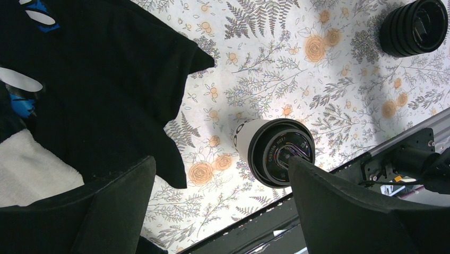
Measured from the fingertips, the cup at 269,140 is 123 mm away.
